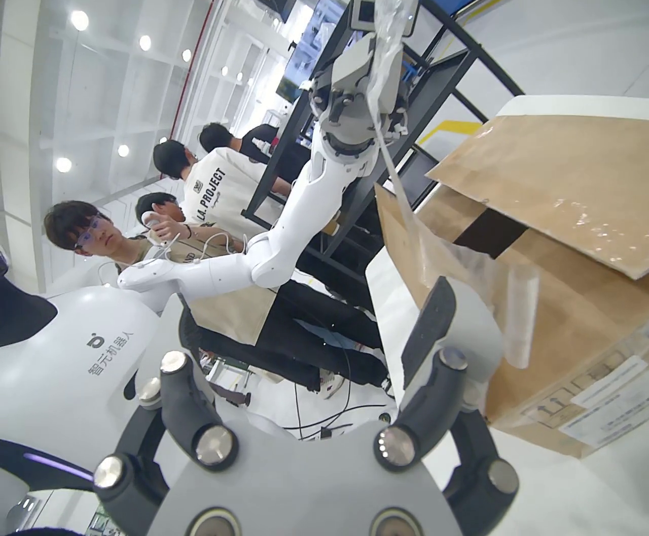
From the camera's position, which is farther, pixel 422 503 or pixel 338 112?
pixel 338 112

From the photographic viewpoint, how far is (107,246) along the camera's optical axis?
0.856m

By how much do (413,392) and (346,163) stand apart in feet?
1.053

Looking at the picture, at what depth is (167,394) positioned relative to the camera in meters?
0.069

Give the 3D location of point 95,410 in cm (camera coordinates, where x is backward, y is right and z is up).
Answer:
(-29.3, -27.5, -17.2)

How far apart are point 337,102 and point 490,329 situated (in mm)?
219

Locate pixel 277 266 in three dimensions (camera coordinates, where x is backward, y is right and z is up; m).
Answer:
(-0.505, -0.080, 0.006)

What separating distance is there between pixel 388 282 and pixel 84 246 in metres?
1.023

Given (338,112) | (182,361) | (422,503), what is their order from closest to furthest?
(422,503) < (182,361) < (338,112)

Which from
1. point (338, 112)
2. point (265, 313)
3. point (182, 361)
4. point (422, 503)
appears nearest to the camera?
point (422, 503)

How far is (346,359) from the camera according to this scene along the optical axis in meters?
1.092

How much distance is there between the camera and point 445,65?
2.248 ft

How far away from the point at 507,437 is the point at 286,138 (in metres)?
0.835

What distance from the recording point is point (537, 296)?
175mm

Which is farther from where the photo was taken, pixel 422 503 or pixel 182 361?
pixel 182 361

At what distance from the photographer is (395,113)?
0.696 ft

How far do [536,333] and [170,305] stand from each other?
9.10 inches

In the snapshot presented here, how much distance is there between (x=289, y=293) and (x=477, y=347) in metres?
0.970

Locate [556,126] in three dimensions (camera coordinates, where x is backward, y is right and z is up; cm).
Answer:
(-21.9, 24.4, 14.7)

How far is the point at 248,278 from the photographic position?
21.47 inches

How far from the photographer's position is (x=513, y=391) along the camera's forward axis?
16.4cm

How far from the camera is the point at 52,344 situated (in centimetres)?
29.9

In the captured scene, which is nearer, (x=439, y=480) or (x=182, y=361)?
(x=182, y=361)
